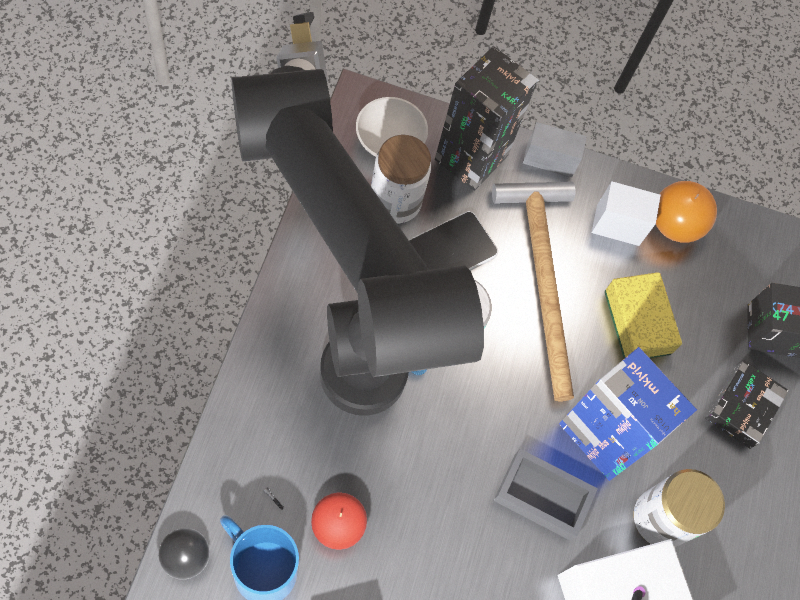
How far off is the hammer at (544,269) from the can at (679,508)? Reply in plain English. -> Straight-line distance, the can at (679,508) to the hammer at (544,269): 0.36 m.
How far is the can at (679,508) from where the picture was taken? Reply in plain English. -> The camera is separated from the can at (679,508) by 1.16 m.
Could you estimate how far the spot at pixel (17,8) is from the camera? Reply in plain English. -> Measured from the camera, the spot at pixel (17,8) is 2.50 m away.
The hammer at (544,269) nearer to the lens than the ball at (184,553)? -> No
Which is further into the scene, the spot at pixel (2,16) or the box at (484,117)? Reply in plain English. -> Between the spot at pixel (2,16) and the box at (484,117), the more distant from the lens is the spot at pixel (2,16).
